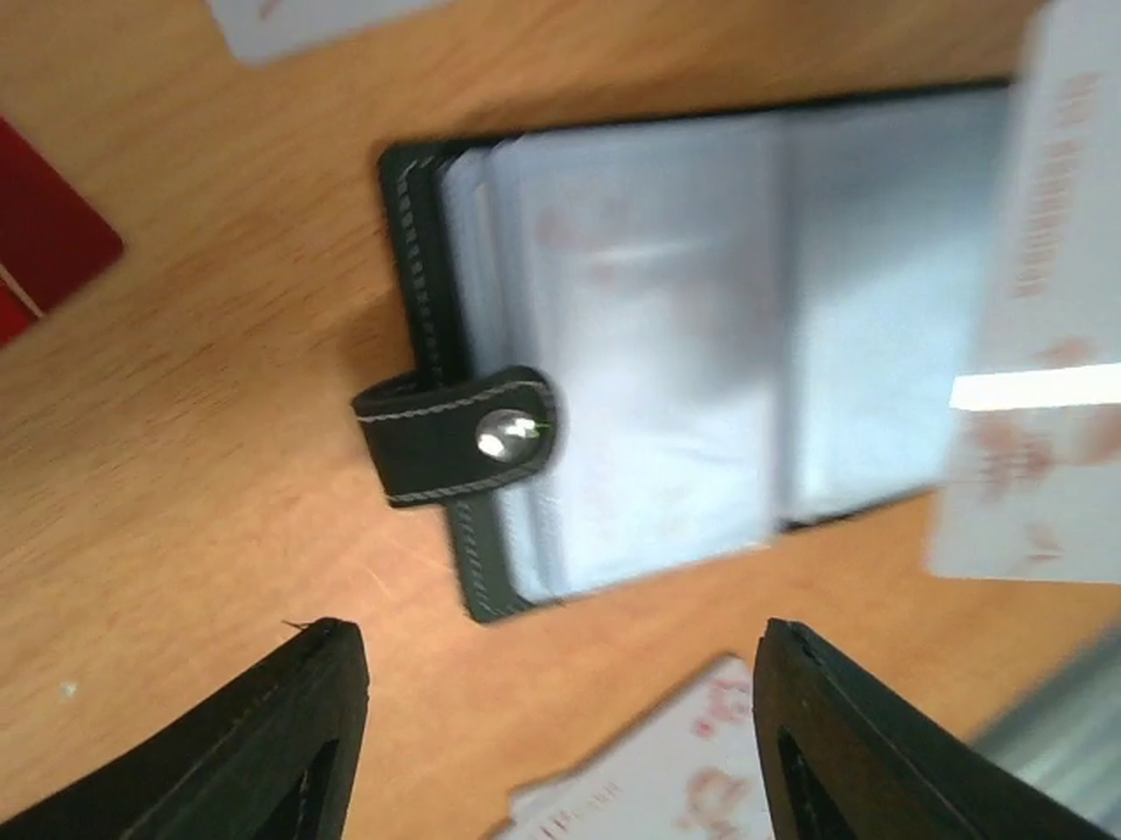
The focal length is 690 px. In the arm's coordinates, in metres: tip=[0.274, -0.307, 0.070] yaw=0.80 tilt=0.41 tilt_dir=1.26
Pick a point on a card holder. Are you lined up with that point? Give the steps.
Card holder: pixel (605, 427)
Going straight down, the gripper lands at: (469, 512)
Offset right in the image ~ 0.026 m
Offset up in the image ~ 0.019 m
Image right, in the arm's axes = (cos(yaw), sin(yaw)) = (cos(0.80), sin(0.80)) = (0.697, 0.717)
Image up, in the arm's axes = (-sin(yaw), cos(yaw)) = (-0.717, 0.697)
Move = offset right * image right + offset up * image up = 0.026 * (0.697, 0.717) + 0.019 * (-0.717, 0.697) = (0.004, 0.032) m
Target = tip + move = (0.274, -0.307) + (0.004, 0.032) = (0.278, -0.275) m
Distance to move = sqrt(0.004**2 + 0.032**2) = 0.032 m
Lined up (within 0.02 m)? 0.032 >= 0.02, so no
